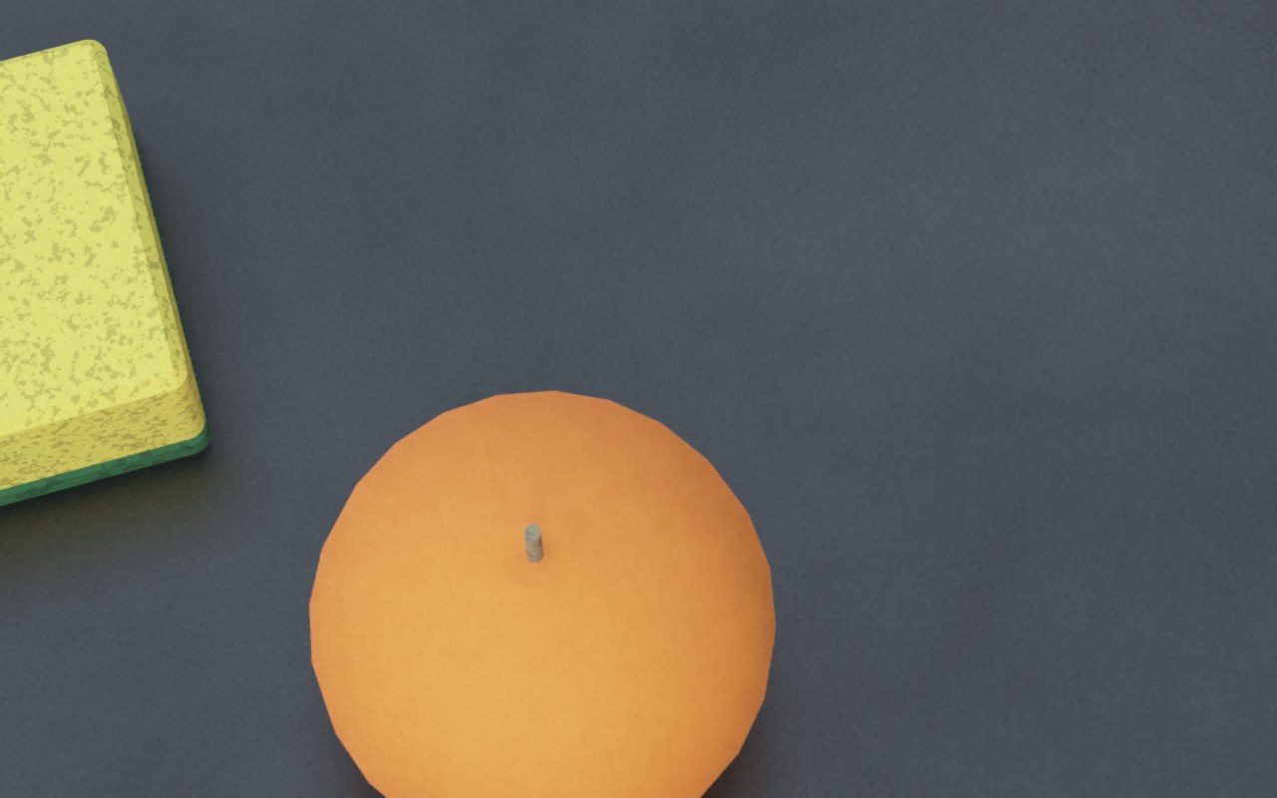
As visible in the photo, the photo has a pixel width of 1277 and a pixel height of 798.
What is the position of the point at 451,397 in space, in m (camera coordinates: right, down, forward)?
(-0.032, 0.000, 0.554)

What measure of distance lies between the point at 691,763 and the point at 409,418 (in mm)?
97

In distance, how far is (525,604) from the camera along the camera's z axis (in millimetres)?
472

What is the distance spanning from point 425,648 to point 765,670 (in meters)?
0.055

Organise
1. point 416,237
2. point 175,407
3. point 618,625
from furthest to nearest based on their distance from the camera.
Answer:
1. point 416,237
2. point 175,407
3. point 618,625

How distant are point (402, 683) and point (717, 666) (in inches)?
1.83

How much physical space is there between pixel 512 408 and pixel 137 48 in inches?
5.01

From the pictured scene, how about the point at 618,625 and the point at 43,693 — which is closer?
the point at 618,625

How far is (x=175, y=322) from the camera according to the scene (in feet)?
1.730

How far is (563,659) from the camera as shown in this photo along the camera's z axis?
1.544 feet

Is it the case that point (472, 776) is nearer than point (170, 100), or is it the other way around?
point (472, 776)

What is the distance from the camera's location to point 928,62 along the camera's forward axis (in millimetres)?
577

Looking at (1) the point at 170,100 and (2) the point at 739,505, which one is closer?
(2) the point at 739,505

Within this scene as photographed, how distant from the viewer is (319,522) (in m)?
0.546

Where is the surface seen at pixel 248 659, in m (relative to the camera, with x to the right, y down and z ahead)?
(-0.064, 0.043, 0.538)

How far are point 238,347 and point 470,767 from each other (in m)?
0.112

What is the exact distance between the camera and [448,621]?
473 millimetres

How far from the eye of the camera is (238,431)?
55.2cm

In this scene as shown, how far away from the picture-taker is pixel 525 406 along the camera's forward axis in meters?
0.494

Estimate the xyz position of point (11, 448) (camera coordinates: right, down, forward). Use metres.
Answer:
(-0.101, 0.008, 0.526)

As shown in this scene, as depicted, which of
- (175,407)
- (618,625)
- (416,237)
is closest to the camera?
(618,625)

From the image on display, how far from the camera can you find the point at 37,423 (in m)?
0.521
